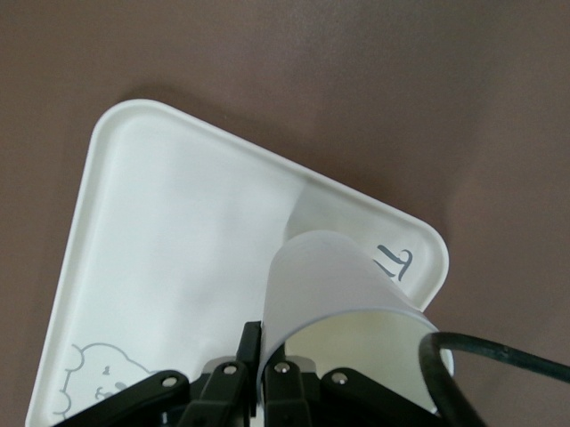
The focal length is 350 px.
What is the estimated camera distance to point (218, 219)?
0.213 m

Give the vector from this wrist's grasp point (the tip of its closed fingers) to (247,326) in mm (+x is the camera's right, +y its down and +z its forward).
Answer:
(-7, -10, -9)

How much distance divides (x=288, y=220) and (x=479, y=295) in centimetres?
13.7

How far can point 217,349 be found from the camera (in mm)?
249

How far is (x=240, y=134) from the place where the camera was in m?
0.198

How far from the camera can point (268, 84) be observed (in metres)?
0.188

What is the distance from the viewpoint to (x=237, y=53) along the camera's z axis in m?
0.183

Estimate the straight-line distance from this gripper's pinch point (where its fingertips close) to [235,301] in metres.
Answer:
0.075

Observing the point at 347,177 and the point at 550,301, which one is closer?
the point at 347,177

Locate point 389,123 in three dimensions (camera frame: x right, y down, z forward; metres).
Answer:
(0.057, -0.051, 0.191)

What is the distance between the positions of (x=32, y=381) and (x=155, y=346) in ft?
0.395

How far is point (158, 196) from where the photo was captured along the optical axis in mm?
207

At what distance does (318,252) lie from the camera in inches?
6.83

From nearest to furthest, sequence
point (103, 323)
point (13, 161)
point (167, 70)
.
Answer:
point (167, 70)
point (13, 161)
point (103, 323)

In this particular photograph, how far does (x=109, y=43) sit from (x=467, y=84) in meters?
0.194

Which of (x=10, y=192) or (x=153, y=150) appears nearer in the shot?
(x=153, y=150)

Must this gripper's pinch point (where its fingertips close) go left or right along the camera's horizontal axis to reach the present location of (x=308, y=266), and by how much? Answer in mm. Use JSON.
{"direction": "right", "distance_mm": 21}

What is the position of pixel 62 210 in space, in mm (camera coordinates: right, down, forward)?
(-145, -3, 221)

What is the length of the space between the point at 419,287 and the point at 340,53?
0.149 m

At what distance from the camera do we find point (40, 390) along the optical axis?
0.865 ft

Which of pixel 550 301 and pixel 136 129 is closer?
pixel 136 129

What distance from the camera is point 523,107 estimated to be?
18.4 cm

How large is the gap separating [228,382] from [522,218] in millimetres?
194

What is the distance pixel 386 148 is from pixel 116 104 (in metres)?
0.157

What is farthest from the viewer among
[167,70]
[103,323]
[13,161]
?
[103,323]

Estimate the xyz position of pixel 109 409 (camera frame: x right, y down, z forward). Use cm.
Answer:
(-5.0, 5.5, 9.6)

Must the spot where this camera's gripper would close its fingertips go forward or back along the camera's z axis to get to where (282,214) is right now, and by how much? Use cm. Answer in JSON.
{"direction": "forward", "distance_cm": 4.7}
